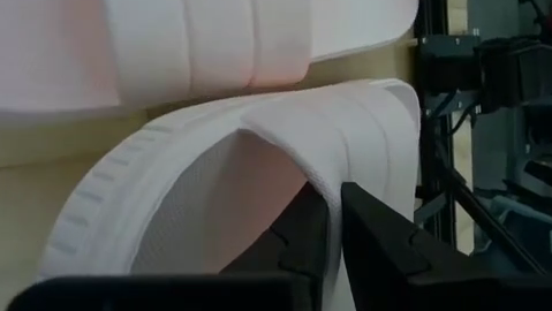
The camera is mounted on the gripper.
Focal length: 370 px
The range from the camera to point (17, 190) is 27 cm.
From where the picture was taken, point (423, 151) is about 58 cm away.
How much farther point (429, 123) is than point (45, 131) from the camera: 29 cm.
